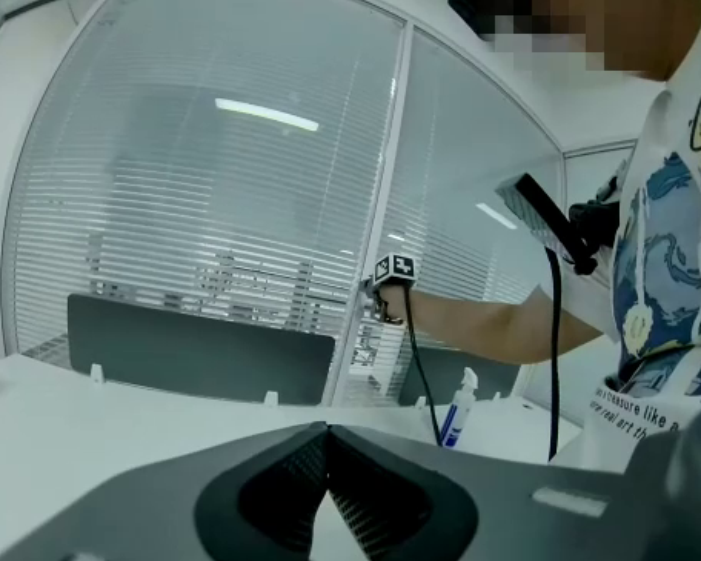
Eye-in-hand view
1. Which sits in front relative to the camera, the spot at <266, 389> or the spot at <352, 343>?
spot at <266, 389>
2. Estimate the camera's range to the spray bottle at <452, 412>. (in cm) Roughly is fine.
60
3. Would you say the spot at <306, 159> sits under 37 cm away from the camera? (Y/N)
N
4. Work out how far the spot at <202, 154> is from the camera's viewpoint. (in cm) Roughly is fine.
54
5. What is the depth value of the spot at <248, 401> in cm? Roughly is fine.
58
